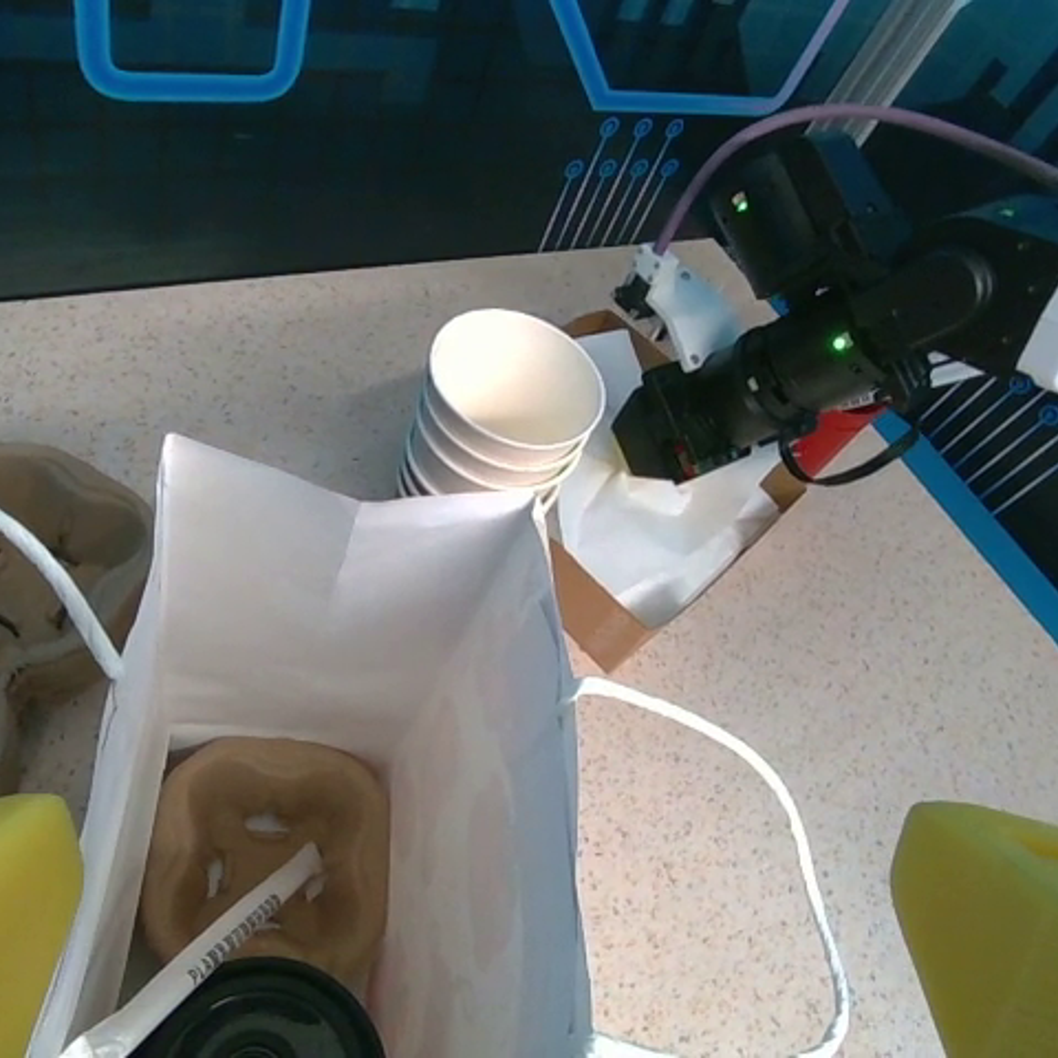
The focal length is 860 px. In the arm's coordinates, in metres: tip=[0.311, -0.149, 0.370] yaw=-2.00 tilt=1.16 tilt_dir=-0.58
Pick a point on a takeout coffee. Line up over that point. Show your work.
Takeout coffee: pixel (256, 1019)
Going straight down, the gripper lands: below the image
Offset right in the image ≈ 0.000 m
Offset up in the image ≈ 0.013 m
Image right, in the arm's axes = (cos(yaw), sin(yaw)) = (cos(-2.00), sin(-2.00)) = (-0.416, -0.909)
Image up, in the arm's axes = (-sin(yaw), cos(yaw)) = (0.909, -0.416)
Move = offset right × image right + offset up × image up = 0.000 × (-0.416, -0.909) + 0.013 × (0.909, -0.416) = (0.012, -0.005) m
Target = tip + move = (0.311, -0.149) + (0.012, -0.005) = (0.323, -0.154) m
Distance to move = √(0.012² + (-0.005)²) = 0.013 m
Lined up before moving (within 0.02 m)? 0.013 < 0.02, so yes
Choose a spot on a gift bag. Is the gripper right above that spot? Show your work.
Gift bag: pixel (384, 662)
Going straight down, the gripper lands: below the image
Offset right in the image ≈ 0.025 m
Offset up in the image ≈ 0.129 m
Image right, in the arm's axes = (cos(yaw), sin(yaw)) = (cos(-2.00), sin(-2.00)) = (-0.416, -0.909)
Image up, in the arm's axes = (-sin(yaw), cos(yaw)) = (0.909, -0.416)
Move = offset right × image right + offset up × image up = 0.025 × (-0.416, -0.909) + 0.129 × (0.909, -0.416) = (0.107, -0.076) m
Target = tip + move = (0.311, -0.149) + (0.107, -0.076) = (0.418, -0.225) m
Distance to move = √(0.107² + (-0.076)²) = 0.131 m
Lined up (within 0.02 m)? 0.131 ≥ 0.02, so no
